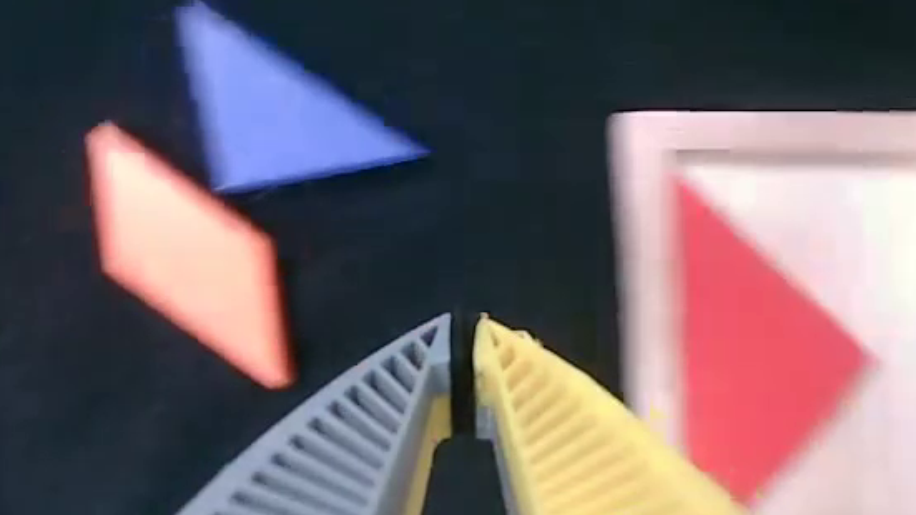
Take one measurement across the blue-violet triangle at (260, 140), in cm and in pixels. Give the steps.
True size ≈ 3.5 cm
Edges: (227, 191), (307, 72)
Size in pixels = √((307 - 227)² + (191 - 72)²) = 143 px
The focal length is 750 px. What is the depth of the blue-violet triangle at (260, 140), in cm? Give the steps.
Distance from the camera = focal length · true size / size in pixels = 750 · 3.5 / 143 = 18.4 cm
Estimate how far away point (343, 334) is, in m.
0.188
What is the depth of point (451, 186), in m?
0.192
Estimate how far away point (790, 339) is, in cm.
19.1
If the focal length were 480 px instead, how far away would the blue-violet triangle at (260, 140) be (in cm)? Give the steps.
Distance from the camera = focal length · true size / size in pixels = 480 · 3.5 / 143 = 11.7 cm
